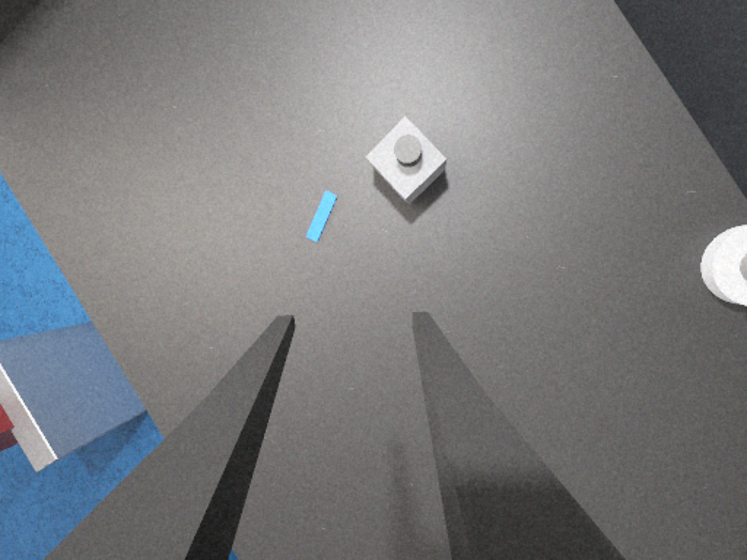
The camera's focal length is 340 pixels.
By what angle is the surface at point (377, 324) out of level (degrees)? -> approximately 0°
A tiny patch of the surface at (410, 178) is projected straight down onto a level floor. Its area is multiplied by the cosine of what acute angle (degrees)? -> approximately 1°
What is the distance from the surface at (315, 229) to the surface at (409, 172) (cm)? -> approximately 15 cm
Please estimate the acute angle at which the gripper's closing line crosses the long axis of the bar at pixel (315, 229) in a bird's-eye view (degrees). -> approximately 63°
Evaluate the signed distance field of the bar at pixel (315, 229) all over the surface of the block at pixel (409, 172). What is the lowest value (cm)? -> approximately 6 cm
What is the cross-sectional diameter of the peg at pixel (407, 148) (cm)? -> approximately 3 cm
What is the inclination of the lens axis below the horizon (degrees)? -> approximately 79°
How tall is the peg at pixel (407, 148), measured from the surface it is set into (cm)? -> approximately 2 cm
